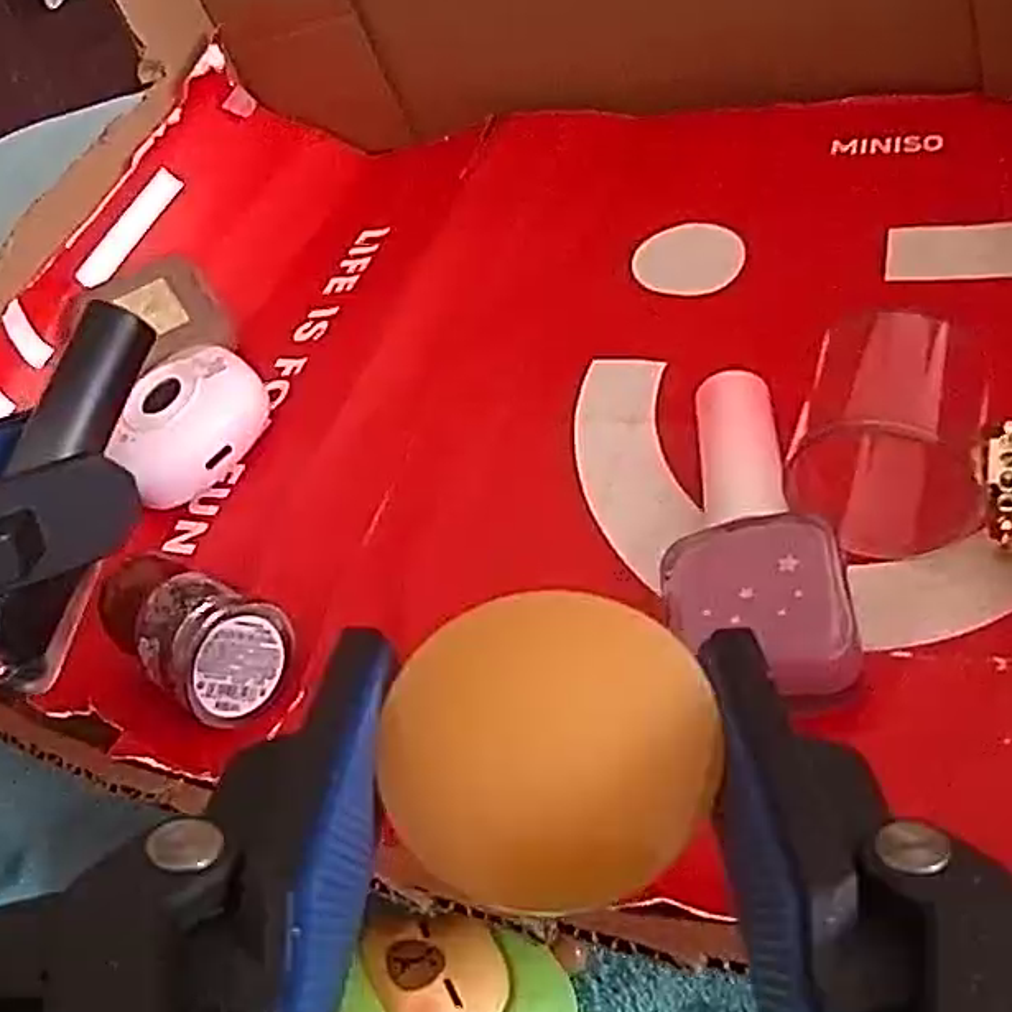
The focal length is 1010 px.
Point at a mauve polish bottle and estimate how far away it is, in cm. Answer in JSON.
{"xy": [764, 578], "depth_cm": 17.8}
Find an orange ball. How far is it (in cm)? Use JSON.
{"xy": [550, 751], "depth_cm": 10.4}
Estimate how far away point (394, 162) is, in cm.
38.1
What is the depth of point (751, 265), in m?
0.27
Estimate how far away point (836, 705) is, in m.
0.18
